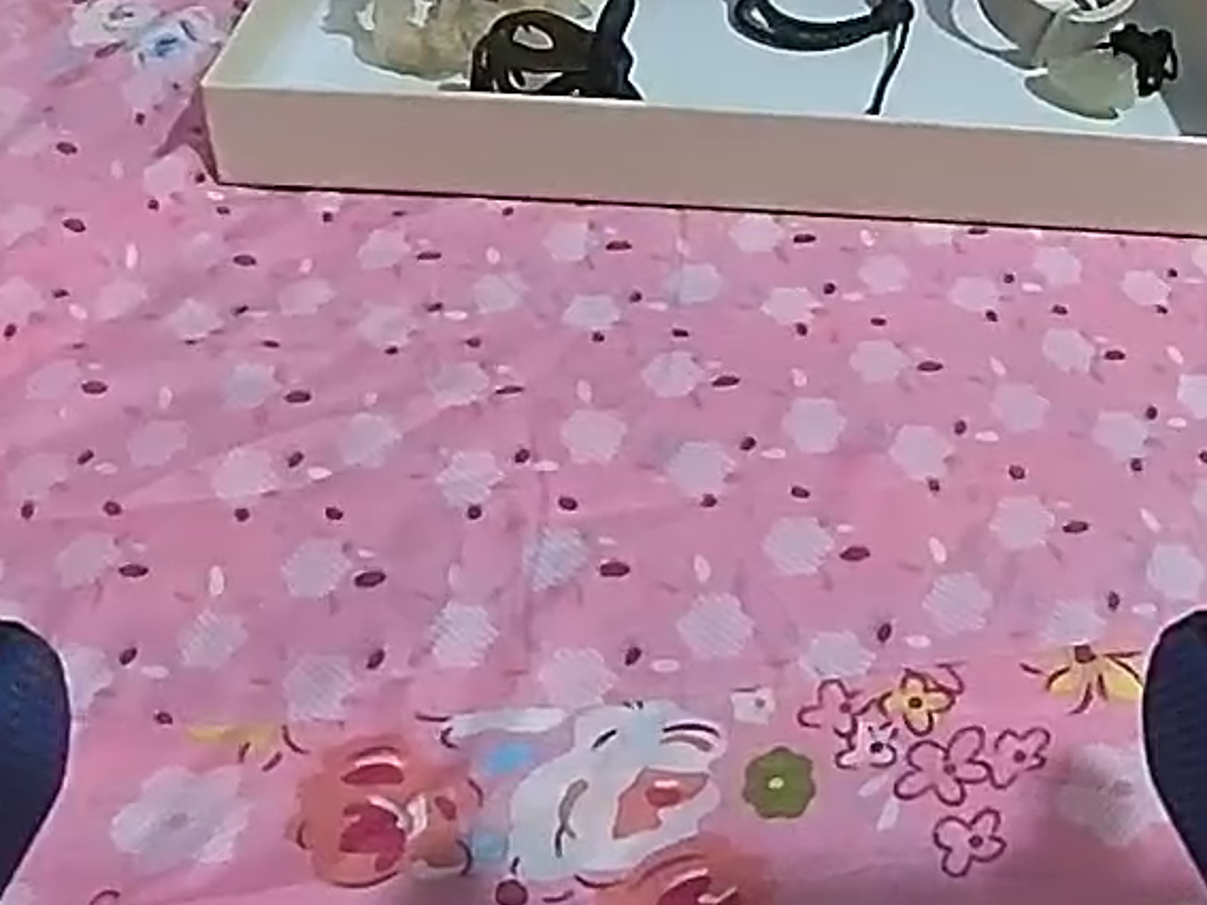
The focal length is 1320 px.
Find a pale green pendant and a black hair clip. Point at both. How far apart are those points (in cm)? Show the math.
Pale green pendant: pixel (1101, 81), depth ≈ 42.7 cm
Black hair clip: pixel (558, 54), depth ≈ 40.3 cm
Offset in the image plane ≈ 18.5 cm
Depth offset = 42.7 - 40.3 = 2.4 cm
Total distance = √(offset in the image plane² + depth offset²) = √(18.5² + 2.4²) = 18.7 cm
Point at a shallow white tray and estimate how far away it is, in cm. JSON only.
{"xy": [750, 156], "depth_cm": 36.9}
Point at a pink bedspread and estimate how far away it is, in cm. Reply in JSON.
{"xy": [516, 443], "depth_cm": 30.9}
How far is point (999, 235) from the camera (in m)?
0.37
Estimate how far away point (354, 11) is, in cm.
48.0
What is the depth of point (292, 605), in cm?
27.0
